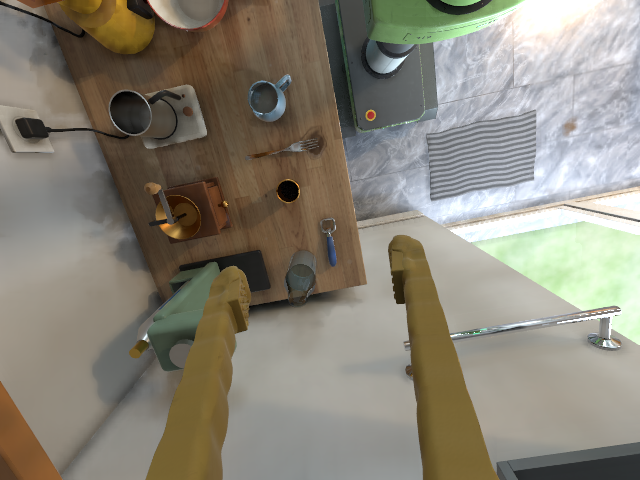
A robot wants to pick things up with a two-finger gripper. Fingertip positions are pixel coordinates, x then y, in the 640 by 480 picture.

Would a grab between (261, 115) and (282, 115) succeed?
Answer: No

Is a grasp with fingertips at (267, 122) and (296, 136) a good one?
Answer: No

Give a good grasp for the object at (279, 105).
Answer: [[271, 81], [275, 121]]

